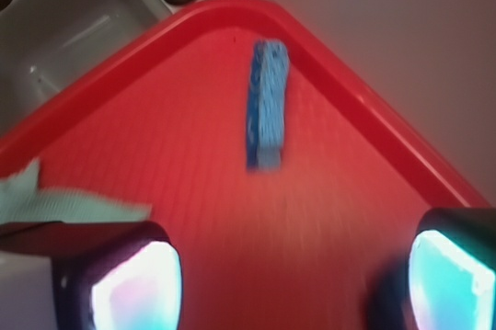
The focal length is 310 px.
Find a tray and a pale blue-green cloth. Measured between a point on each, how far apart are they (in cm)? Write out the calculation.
Tray: at (282, 248), depth ≈ 19.9 cm
Pale blue-green cloth: at (23, 202), depth ≈ 21.4 cm
Gap across the image ≈ 19.8 cm
Depth gap = 21.4 - 19.9 = 1.5 cm
Straight-line distance = √(gap across the image² + depth gap²) = √(19.8² + 1.5²) = 19.9 cm
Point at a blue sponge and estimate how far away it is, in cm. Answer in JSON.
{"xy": [274, 81], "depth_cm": 22.9}
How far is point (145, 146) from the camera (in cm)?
22.8
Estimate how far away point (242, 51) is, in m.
0.257
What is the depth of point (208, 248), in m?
0.200
